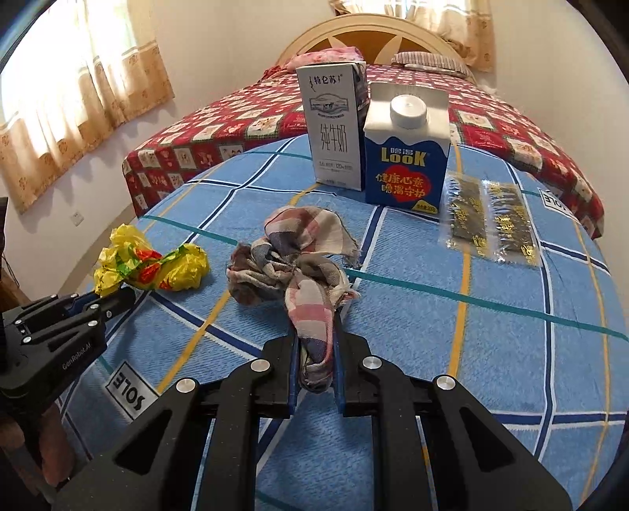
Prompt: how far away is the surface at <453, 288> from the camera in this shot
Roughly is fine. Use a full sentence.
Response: Looking through the camera, the surface at <453, 288> is about 15 centimetres away.

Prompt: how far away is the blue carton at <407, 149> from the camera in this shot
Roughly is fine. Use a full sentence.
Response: Looking through the camera, the blue carton at <407, 149> is about 17 centimetres away.

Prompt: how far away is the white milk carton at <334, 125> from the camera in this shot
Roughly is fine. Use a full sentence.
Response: Looking through the camera, the white milk carton at <334, 125> is about 20 centimetres away.

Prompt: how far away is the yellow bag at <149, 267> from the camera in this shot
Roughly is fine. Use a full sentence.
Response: Looking through the camera, the yellow bag at <149, 267> is about 16 centimetres away.

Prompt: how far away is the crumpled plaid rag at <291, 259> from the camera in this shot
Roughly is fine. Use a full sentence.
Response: Looking through the camera, the crumpled plaid rag at <291, 259> is about 13 centimetres away.

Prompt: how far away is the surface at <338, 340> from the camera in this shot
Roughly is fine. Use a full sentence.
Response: Looking through the camera, the surface at <338, 340> is about 9 centimetres away.

